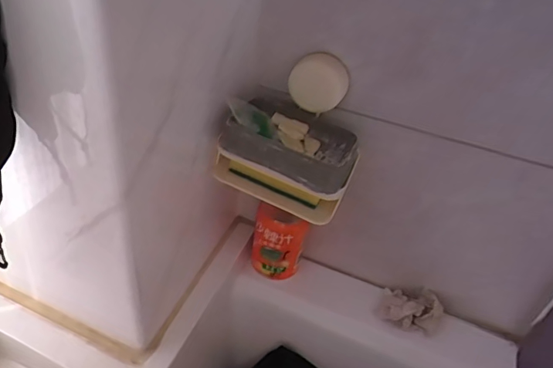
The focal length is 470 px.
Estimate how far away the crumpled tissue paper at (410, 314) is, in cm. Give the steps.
Endpoints: (377, 311), (444, 311)
True size ≈ 7.9 cm
Size in pixels = 444 - 377 = 67 px
Distance = focal length * true size / size in pixels = 470 * 7.9 / 67 = 55.4 cm
